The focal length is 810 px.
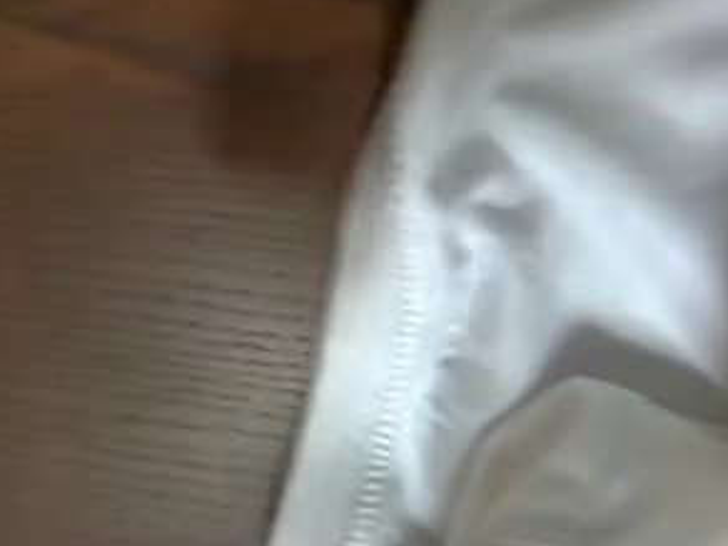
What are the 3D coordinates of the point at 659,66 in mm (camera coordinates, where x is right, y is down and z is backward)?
(51, -36, -157)

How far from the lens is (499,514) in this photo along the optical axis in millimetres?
181

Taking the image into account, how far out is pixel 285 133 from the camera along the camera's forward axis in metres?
0.162

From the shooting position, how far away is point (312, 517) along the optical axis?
0.183m

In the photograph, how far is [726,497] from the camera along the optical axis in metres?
0.178

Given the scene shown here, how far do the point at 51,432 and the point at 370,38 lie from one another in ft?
0.369

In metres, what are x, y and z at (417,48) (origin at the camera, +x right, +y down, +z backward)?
(0.009, -0.041, -0.157)

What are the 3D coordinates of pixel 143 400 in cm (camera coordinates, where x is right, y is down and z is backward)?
(-5.0, 2.9, -17.8)

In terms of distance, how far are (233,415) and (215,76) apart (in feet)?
0.238

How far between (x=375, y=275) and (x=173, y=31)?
0.062 metres

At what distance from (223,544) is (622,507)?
0.089m

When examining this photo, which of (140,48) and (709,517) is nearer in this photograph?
(140,48)

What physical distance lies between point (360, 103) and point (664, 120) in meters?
0.055

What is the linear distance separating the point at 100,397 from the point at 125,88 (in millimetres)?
69

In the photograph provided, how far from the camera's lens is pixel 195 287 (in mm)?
171

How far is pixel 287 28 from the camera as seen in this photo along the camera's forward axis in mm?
157

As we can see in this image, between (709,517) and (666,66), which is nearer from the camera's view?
(666,66)

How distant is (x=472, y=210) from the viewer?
164 mm

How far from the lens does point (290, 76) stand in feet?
0.521

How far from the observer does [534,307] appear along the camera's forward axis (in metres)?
0.169
